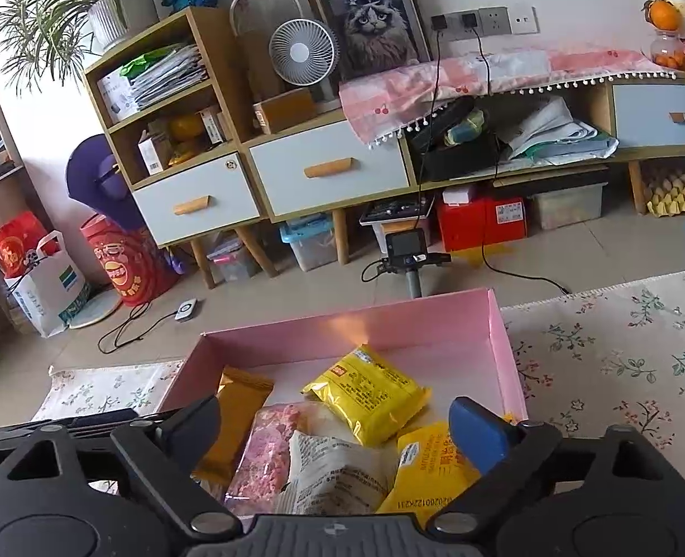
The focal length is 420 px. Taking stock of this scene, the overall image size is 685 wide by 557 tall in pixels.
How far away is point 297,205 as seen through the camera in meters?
1.054

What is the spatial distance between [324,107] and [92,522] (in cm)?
105.5

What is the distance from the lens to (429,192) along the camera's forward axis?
1.026 m

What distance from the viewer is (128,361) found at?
1078 millimetres

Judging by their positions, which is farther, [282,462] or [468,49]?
[468,49]

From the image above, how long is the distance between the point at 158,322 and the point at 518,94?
3.972 ft

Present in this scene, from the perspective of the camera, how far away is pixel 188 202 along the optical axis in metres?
1.074

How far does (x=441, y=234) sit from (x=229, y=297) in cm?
63.4

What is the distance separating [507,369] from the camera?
0.247 meters

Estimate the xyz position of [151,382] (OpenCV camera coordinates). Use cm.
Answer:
(-20.1, 10.8, 39.4)

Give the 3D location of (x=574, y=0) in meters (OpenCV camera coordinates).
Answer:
(0.668, -0.815, 0.857)

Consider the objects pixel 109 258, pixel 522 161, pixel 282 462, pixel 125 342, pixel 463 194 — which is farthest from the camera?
pixel 109 258

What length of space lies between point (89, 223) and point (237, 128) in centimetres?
70.4

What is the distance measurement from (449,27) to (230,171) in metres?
0.719

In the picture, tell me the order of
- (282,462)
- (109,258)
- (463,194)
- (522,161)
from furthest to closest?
(109,258)
(463,194)
(522,161)
(282,462)

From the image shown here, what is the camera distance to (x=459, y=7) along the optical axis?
0.956 meters

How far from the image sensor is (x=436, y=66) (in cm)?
88.7

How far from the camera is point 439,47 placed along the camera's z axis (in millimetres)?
1010

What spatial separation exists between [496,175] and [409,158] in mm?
212

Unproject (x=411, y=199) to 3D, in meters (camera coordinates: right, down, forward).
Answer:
(0.174, -0.201, 1.036)

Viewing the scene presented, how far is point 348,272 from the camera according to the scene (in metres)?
1.121

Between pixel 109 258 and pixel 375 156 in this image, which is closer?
pixel 375 156

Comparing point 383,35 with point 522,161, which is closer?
point 522,161
